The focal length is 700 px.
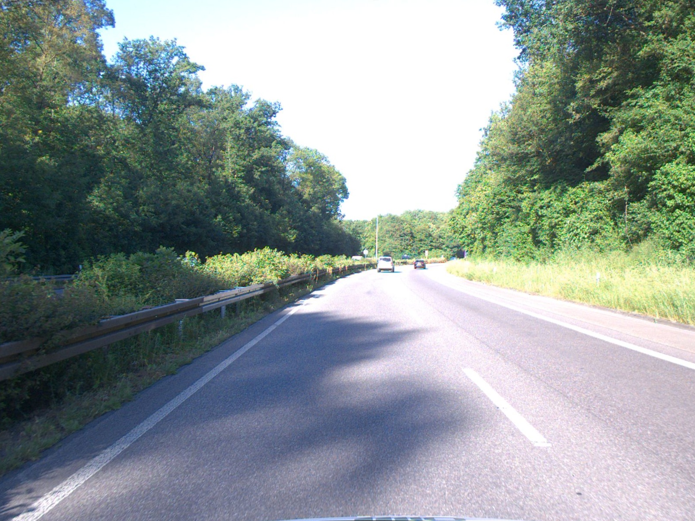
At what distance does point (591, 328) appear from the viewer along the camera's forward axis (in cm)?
1623

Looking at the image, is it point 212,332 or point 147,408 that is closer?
point 147,408

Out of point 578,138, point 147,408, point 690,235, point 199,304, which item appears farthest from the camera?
point 578,138

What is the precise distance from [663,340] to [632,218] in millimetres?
20599

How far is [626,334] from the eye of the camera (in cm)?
1499

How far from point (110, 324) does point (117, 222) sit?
2019 inches

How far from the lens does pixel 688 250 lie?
23933 mm

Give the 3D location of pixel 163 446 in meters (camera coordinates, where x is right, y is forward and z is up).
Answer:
(-1.49, 5.77, -1.44)

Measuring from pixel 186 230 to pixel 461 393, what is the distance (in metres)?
65.6

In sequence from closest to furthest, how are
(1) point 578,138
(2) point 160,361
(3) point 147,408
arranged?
(3) point 147,408
(2) point 160,361
(1) point 578,138

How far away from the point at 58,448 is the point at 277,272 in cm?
1885

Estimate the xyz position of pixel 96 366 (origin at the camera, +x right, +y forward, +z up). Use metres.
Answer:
(-2.90, 8.23, -1.17)

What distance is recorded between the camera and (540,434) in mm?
6181

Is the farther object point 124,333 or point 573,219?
point 573,219

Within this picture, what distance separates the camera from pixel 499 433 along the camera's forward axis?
6.26 metres

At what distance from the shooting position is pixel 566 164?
4635 centimetres

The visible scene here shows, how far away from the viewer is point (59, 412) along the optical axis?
7143 millimetres

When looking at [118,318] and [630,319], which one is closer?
[118,318]

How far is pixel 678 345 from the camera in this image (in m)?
12.9

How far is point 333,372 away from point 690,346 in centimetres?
737

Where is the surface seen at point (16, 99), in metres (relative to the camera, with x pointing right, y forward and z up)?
(-22.00, 47.40, 10.20)

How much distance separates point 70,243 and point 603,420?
47405mm

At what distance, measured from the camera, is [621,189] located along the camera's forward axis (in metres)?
31.5
